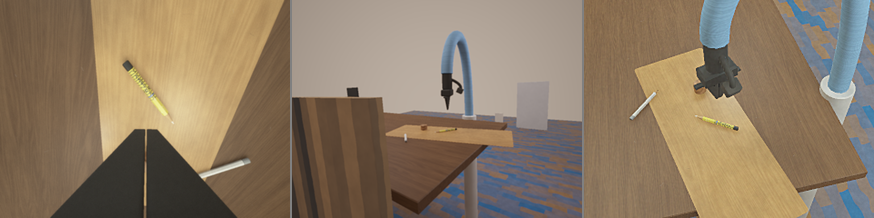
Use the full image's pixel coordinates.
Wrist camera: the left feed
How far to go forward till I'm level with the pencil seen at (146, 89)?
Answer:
About 9.7 cm along the axis.
